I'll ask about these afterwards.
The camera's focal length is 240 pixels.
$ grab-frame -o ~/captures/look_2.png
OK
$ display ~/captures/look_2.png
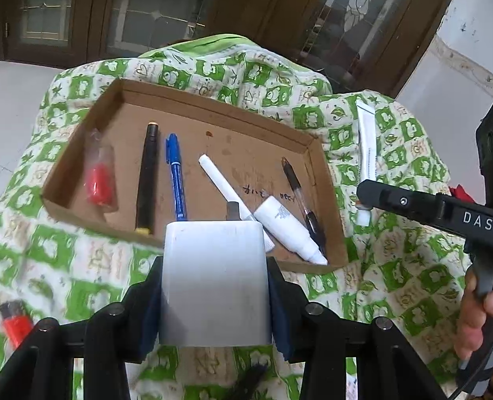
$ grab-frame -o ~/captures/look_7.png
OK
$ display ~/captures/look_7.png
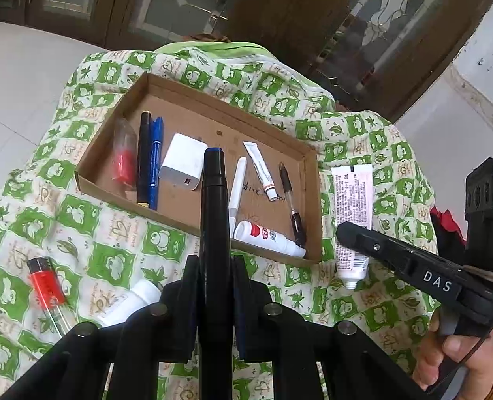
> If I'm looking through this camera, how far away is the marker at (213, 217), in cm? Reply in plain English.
Close to 11.9 cm.
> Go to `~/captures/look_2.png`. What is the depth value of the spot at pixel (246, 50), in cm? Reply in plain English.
31.1 cm, roughly.
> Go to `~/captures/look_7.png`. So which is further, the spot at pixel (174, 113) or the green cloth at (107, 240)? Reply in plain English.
It's the spot at pixel (174, 113).
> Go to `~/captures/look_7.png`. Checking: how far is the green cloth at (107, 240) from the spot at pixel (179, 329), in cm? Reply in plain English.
Estimated: 17.2 cm.
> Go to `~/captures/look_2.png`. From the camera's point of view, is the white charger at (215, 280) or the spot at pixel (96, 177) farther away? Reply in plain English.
The spot at pixel (96, 177) is further.
